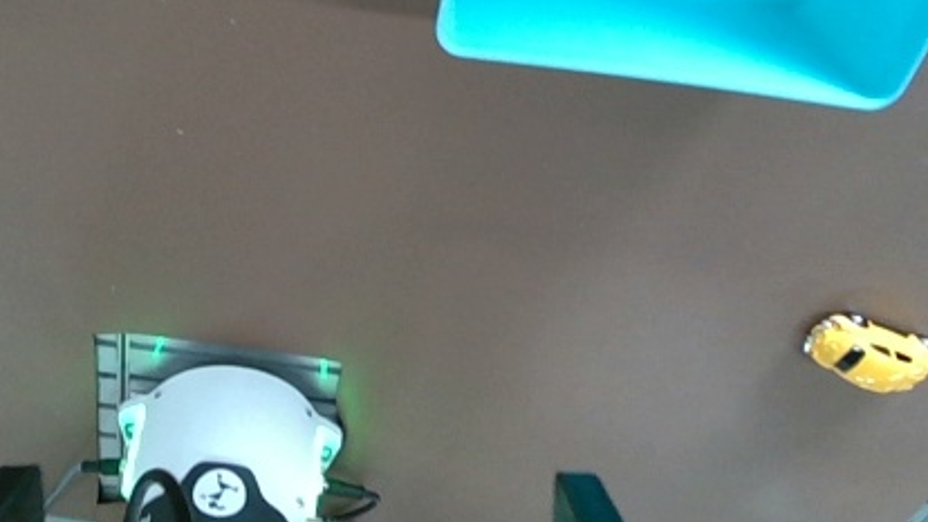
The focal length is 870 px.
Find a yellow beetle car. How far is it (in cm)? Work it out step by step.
Pixel: (870, 352)
Opposite edges: (861, 389), (882, 323)
Span in pixels = sqrt((882 - 861)**2 + (389 - 323)**2) = 69 px
Actual span ~ 5.4 cm
Depth = focal length * actual span / span in pixels = 870 * 5.4 / 69 = 68.1 cm
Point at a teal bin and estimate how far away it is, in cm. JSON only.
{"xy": [696, 39], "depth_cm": 46.5}
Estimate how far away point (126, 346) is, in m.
0.696
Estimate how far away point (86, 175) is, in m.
0.597
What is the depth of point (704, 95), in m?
0.556
